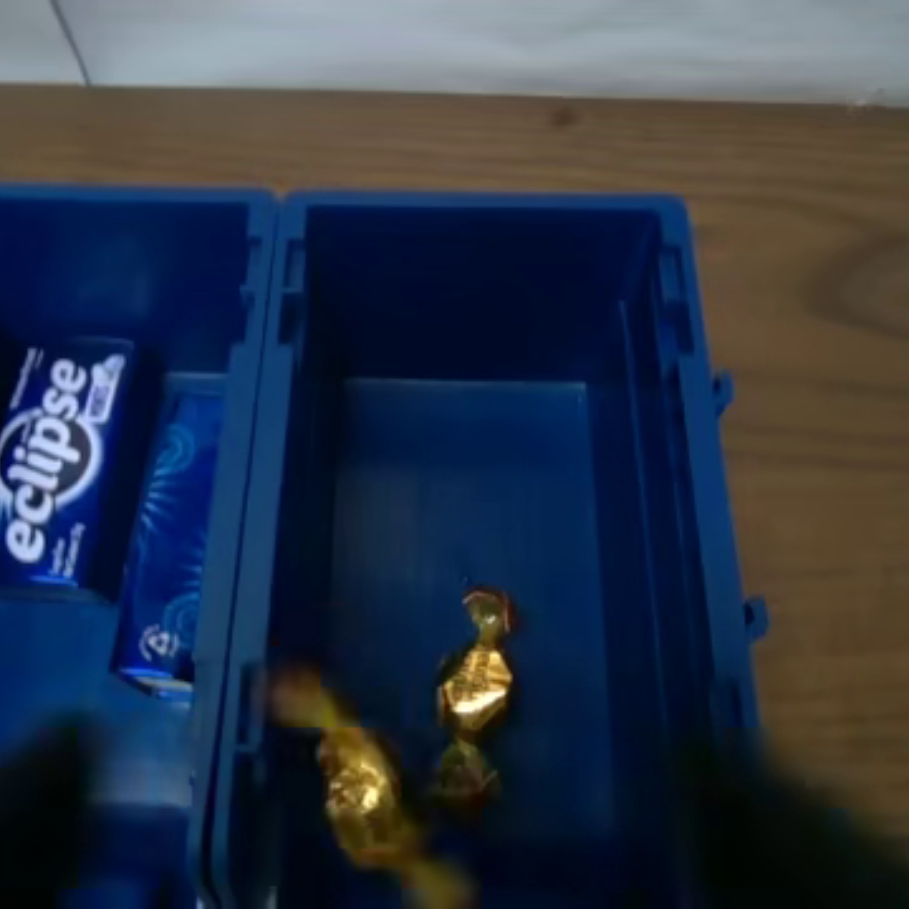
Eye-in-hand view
Is it true that the blue mint box near <175, 516> is anywhere but the left half of the image? No
Would the blue mint box near <175, 516> be in the half of this photo touching the neighbouring image if the neighbour went on the right? No
